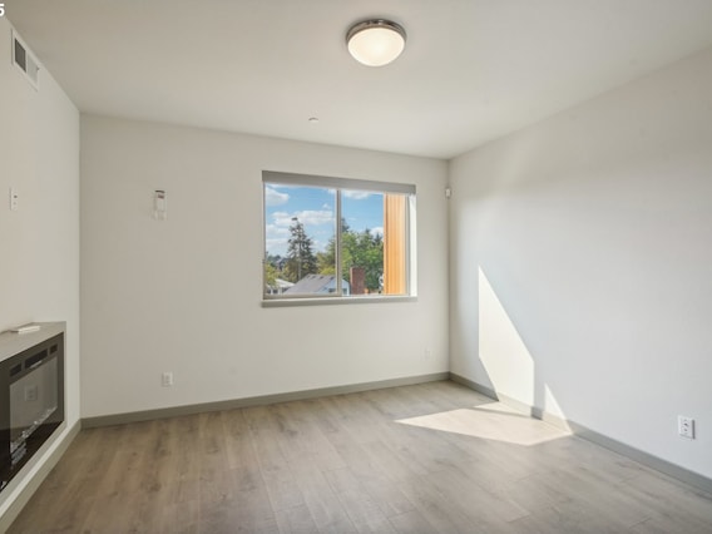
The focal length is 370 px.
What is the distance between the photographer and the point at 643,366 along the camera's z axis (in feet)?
8.57

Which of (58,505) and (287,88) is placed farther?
(287,88)

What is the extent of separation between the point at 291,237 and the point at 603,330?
2.89m

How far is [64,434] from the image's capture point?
2.72 m

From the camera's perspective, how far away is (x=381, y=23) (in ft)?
6.50

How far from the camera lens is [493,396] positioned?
3.92 meters

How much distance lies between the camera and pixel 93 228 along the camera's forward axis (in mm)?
3112

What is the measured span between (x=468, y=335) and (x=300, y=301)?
1.95 m

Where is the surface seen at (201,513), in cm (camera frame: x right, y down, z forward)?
(-85, 135, 204)

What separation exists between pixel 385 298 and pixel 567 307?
1.80 meters

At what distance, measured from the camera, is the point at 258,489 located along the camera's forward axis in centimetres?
226

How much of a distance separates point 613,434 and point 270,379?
2.89 m

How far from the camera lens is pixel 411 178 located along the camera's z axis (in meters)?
4.42

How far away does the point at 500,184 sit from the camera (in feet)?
12.5

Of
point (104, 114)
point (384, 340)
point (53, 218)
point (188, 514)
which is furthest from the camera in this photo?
point (384, 340)

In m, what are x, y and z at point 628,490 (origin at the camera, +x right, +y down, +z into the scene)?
(1.64, 1.34, 2.28)

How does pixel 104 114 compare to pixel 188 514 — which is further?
pixel 104 114

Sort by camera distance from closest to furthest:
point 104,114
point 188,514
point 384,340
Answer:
point 188,514 → point 104,114 → point 384,340

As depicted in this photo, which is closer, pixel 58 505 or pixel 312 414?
pixel 58 505

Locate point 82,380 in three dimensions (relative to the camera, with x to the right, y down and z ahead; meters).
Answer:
(-2.28, 0.94, 3.07)

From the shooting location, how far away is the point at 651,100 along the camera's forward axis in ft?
8.44

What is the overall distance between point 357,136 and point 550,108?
170 cm

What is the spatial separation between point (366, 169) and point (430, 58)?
1850 mm
